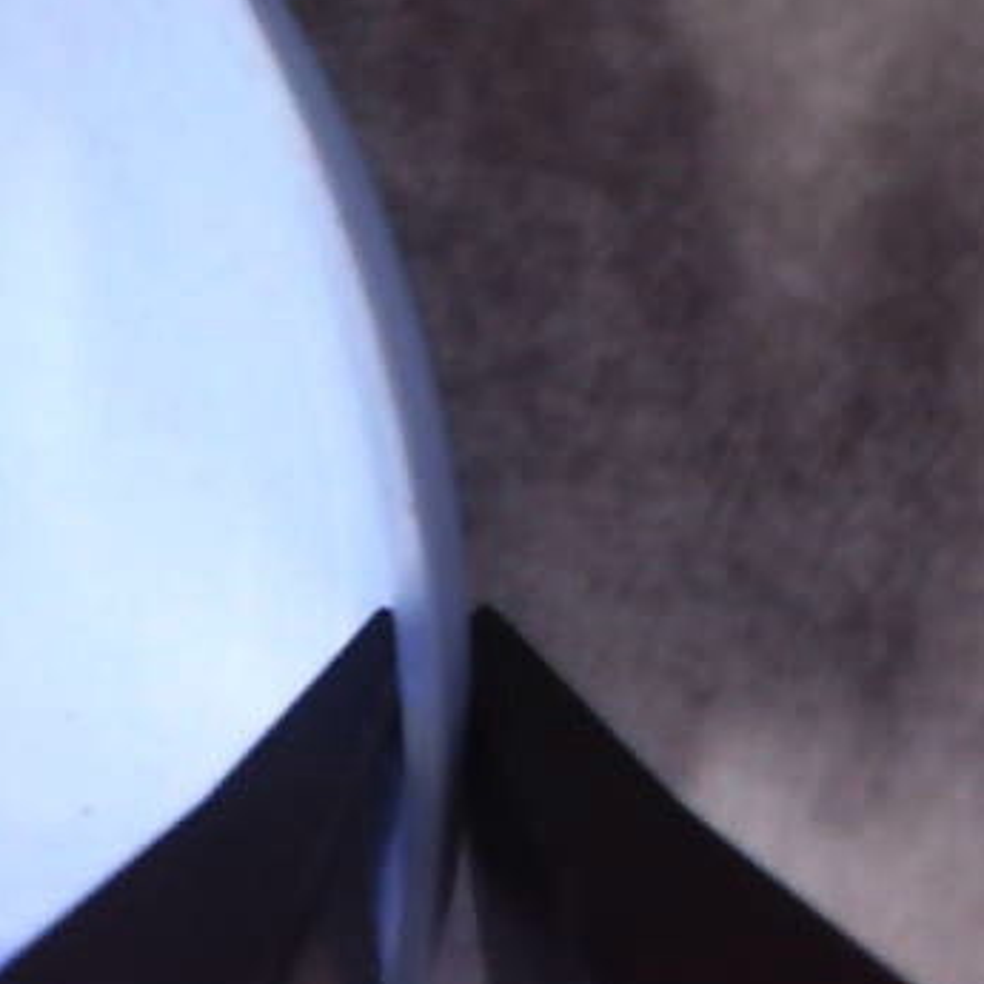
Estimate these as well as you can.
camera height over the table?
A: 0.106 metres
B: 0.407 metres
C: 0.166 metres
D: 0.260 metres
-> A: 0.106 metres
